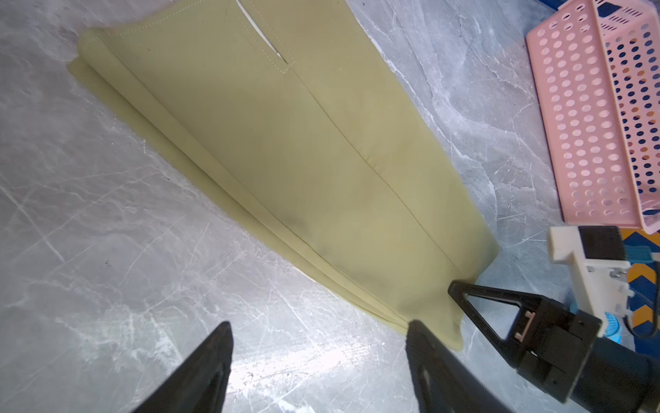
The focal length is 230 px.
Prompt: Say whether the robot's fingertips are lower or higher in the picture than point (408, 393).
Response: higher

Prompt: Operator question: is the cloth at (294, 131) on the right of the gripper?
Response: nope

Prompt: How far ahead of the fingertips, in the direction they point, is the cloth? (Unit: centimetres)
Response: 17

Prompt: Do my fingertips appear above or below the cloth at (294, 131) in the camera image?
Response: below

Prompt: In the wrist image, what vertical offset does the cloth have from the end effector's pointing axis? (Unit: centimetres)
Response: 4 up

